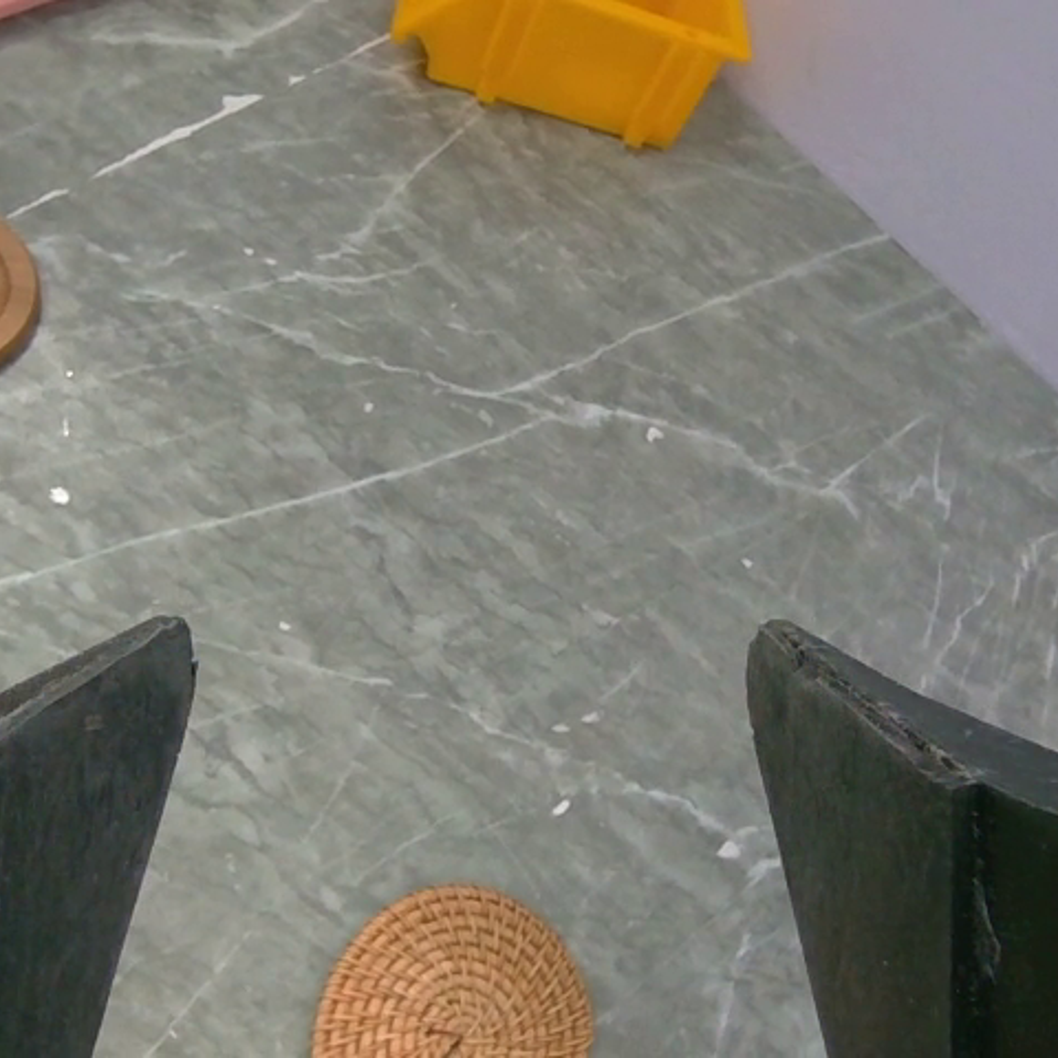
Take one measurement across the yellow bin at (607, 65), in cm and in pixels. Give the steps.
Real size ≈ 15.2 cm
Edge pixels: (428, 73), (715, 73)
Size in pixels = 715 − 428 = 287 px
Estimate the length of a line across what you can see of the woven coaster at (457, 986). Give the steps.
Real size ≈ 8.8 cm
Edge pixels: (333, 972), (576, 972)
Size in pixels = 576 − 333 = 243 px
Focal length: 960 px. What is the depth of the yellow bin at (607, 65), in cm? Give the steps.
Depth = focal length × real size ÷ size in pixels = 960 × 15.2 ÷ 287 = 50.8 cm
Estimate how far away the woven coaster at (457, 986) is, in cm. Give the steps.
Depth = focal length × real size ÷ size in pixels = 960 × 8.8 ÷ 243 = 34.8 cm
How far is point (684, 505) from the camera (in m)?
0.457
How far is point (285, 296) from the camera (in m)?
0.432
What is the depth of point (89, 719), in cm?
11.4
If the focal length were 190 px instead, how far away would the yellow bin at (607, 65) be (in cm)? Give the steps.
Depth = focal length × real size ÷ size in pixels = 190 × 15.2 ÷ 287 = 10.1 cm
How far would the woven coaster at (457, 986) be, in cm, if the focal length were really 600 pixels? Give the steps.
Depth = focal length × real size ÷ size in pixels = 600 × 8.8 ÷ 243 = 21.7 cm
